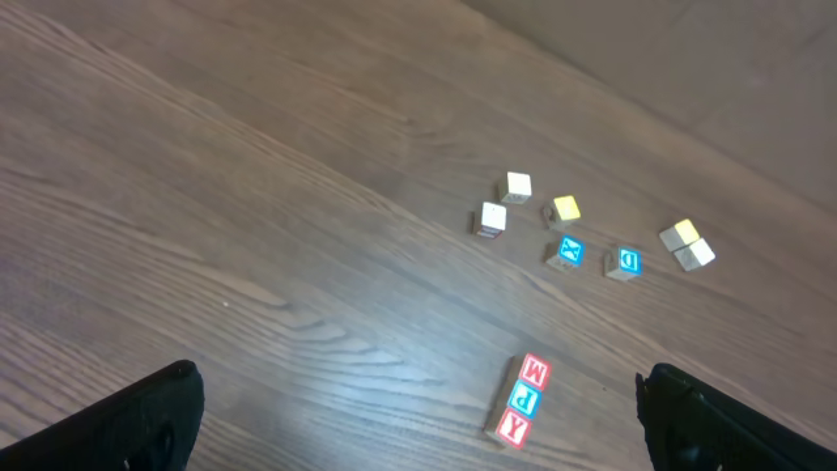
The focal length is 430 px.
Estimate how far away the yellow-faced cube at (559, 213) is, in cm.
51.9
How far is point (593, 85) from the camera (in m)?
0.671
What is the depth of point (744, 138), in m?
0.661
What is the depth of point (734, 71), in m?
0.588
